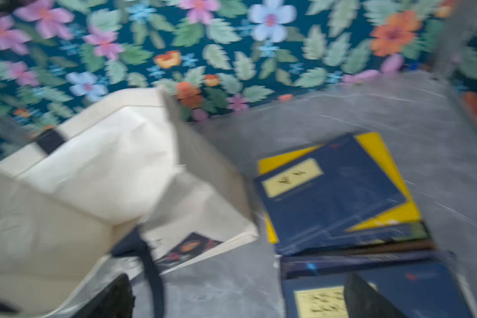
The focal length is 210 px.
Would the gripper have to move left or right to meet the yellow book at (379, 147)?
right
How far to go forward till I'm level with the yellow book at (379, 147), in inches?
about 10 in
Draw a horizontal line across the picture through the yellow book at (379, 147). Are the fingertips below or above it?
below
